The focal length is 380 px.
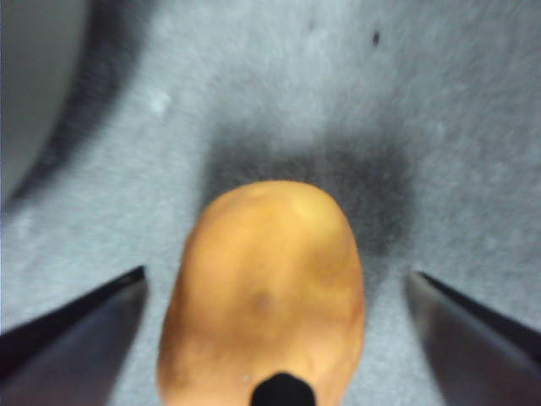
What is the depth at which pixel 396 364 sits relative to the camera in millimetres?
150

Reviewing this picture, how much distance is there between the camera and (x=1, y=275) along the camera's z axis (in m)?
0.173

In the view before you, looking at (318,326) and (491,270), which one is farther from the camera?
(491,270)

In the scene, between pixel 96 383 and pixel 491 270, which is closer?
pixel 96 383

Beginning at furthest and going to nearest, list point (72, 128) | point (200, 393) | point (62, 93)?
point (72, 128) > point (62, 93) > point (200, 393)

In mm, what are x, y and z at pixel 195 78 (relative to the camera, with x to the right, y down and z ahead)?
(-33, -49, 152)

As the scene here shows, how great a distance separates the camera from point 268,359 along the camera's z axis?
93mm

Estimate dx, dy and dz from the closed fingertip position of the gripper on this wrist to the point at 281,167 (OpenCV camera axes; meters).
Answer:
(0.002, -0.039, 0.016)

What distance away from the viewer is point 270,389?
0.255 ft

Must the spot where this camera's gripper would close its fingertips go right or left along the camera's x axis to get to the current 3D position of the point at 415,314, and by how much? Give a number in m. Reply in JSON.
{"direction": "right", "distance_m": 0.045}

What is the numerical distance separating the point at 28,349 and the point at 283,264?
0.197ft

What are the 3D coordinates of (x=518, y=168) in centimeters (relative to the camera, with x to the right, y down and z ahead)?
(8.7, -1.2, 13.7)

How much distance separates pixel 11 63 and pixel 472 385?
0.498ft

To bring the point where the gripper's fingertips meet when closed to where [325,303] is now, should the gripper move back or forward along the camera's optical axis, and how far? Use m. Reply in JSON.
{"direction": "back", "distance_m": 0.030}

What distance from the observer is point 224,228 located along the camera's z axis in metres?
0.111

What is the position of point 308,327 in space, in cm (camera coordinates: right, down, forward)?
(0.8, 3.3, 9.9)

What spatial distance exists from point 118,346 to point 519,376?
101mm

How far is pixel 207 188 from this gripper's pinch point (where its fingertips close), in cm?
4.7

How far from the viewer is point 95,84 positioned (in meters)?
0.159

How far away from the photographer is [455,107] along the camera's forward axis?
0.139 metres

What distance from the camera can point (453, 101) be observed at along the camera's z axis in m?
0.139

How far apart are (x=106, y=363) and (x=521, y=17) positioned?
0.174m

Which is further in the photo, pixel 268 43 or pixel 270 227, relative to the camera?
pixel 268 43

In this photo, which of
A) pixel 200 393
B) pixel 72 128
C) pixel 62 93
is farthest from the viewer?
pixel 72 128

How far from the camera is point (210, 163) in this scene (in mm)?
154
